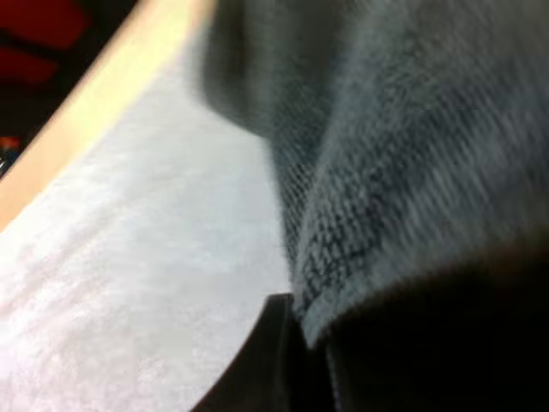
Operator: Can you see whether the surface at (207,248) or the surface at (63,331) is farther from the camera?
Robot: The surface at (63,331).
Operator: I'd like the distance from the camera to the surface at (41,354).
Robot: 39.1 cm.
Operator: Distance to the surface at (111,309) exceeds distance to the surface at (266,205) by how much?
Robot: 8.3 cm.
Operator: In this picture, how far from the camera is the surface at (67,274)?
Robot: 37.8 cm.
Operator: Compute the norm of the vector from the surface at (67,274) to the surface at (41,354).
Robot: 6.7 cm.
Operator: I'd like the distance from the camera to the surface at (90,208).
Robot: 36.5 cm.
Operator: Estimate, in the real 3D scene, the distance from the surface at (266,205) to the surface at (90,208).
Robot: 16.7 cm.
